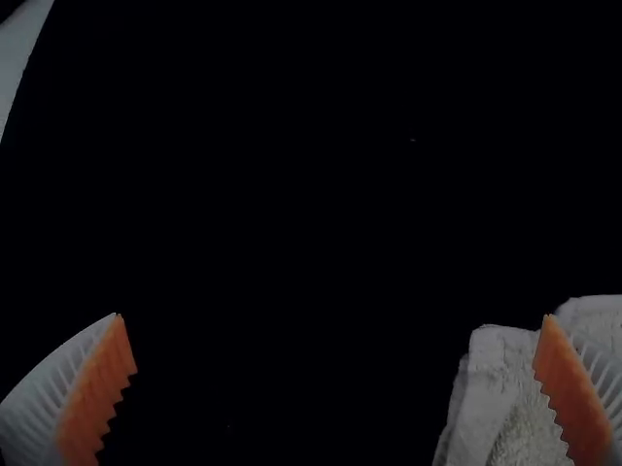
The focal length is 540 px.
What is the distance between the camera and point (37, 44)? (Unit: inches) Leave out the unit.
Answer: 17.5
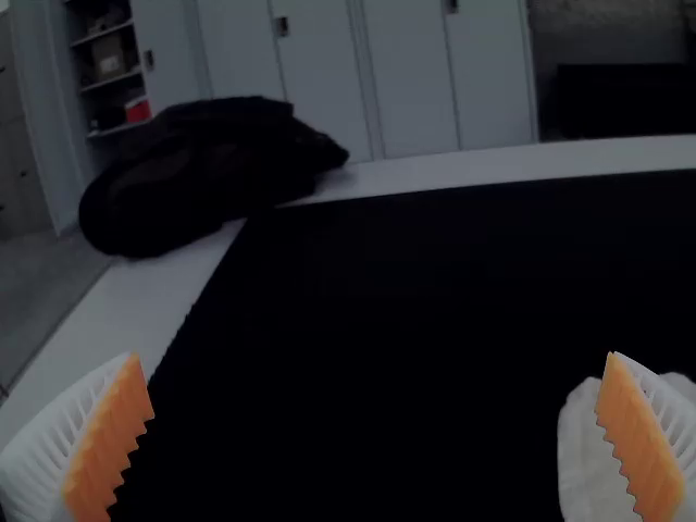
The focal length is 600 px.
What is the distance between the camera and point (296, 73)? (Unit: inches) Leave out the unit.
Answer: 129.5
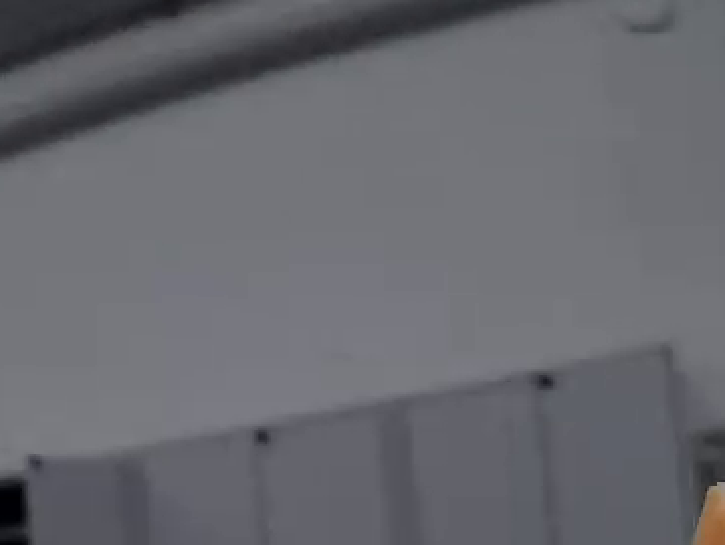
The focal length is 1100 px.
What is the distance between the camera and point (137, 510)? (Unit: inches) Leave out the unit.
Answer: 149.9
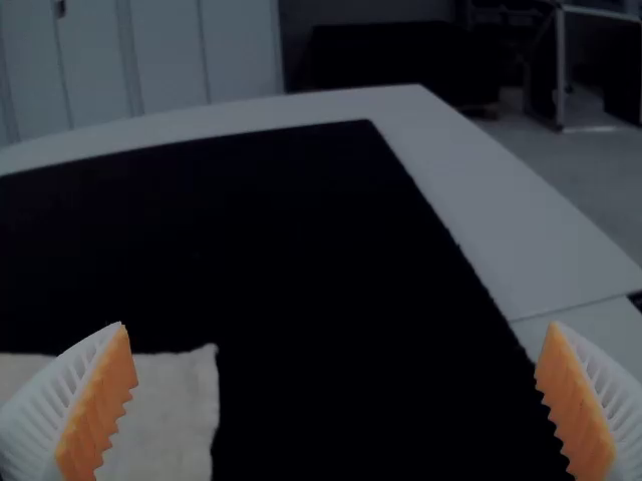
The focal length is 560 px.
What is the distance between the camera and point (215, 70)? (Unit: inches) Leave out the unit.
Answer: 128.2
